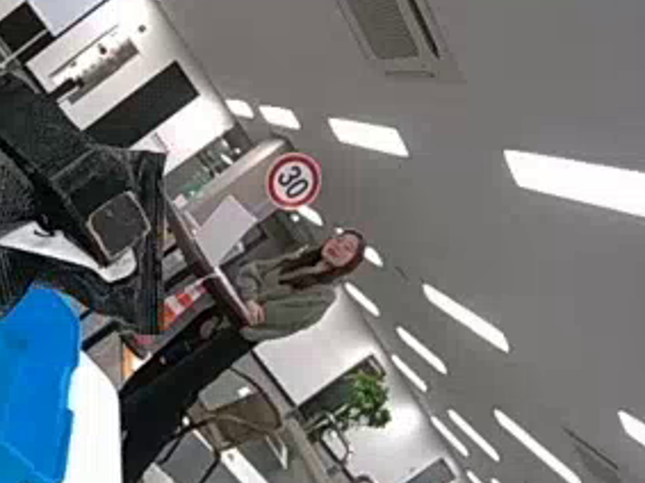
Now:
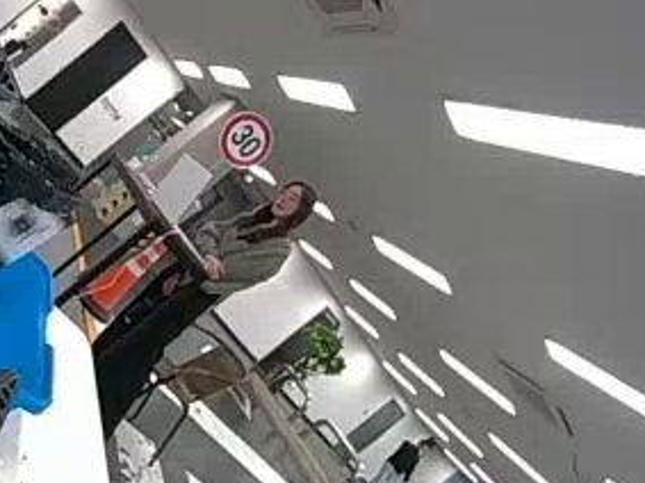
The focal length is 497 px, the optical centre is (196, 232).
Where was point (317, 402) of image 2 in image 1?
[359, 455]
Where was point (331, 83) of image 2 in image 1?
[384, 127]
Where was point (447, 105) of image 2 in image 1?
[507, 155]
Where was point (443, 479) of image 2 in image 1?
out of view
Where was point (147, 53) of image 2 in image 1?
[198, 91]
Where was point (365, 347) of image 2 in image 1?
[412, 400]
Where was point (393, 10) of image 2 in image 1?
[451, 57]
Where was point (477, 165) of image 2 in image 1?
[539, 217]
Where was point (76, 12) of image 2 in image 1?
[133, 52]
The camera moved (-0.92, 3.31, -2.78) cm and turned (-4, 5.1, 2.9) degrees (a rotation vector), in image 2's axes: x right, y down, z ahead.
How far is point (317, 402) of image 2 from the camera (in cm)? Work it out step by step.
Same point in image 1: (359, 455)
Lens distortion: small
With the camera's turn undone = (359, 455) rotated by (4, -5.1, -2.9) degrees = (317, 403)
Shift in y = 403 - 402 = 1 px, too small to triangulate
Estimated depth ≈ 765.4 cm
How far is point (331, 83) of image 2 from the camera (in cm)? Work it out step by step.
Same point in image 1: (384, 127)
Lens distortion: small
With the camera's turn undone = (384, 127) rotated by (4, -5.1, -2.9) degrees = (332, 85)
Shift in y = 85 - 83 = 2 px, too small to triangulate
Estimated depth ≈ 415.0 cm
